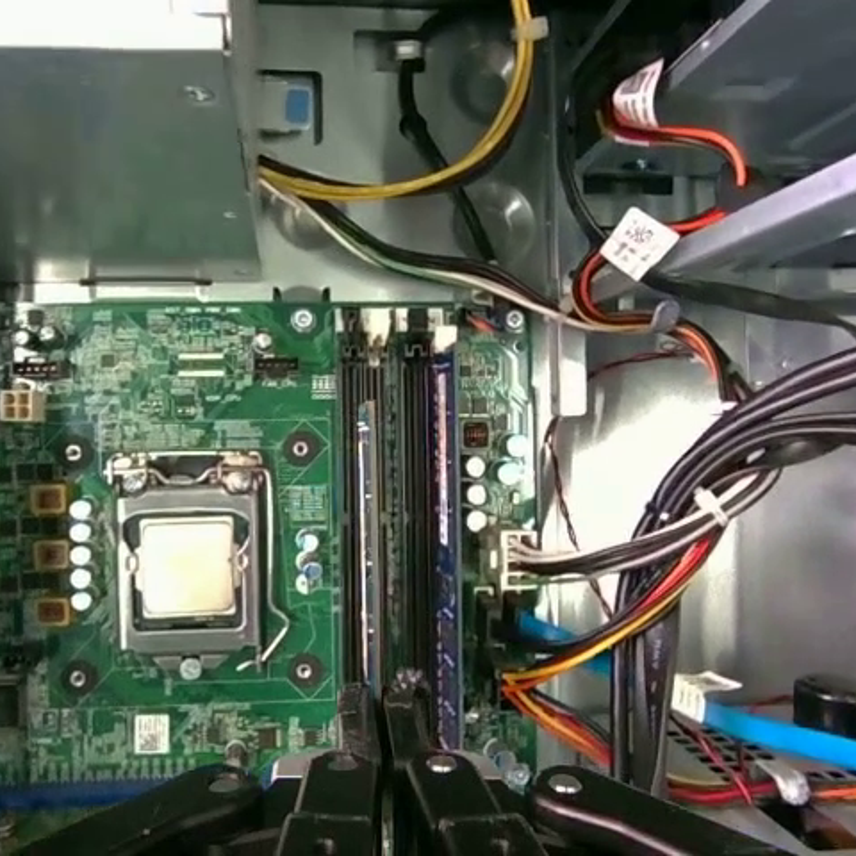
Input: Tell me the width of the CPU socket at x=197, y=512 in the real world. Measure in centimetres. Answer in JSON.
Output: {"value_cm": 4.9}
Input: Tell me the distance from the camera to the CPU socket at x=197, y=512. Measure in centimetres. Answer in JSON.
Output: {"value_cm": 23.2}
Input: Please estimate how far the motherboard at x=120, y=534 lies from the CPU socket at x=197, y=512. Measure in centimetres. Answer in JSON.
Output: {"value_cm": 2.5}
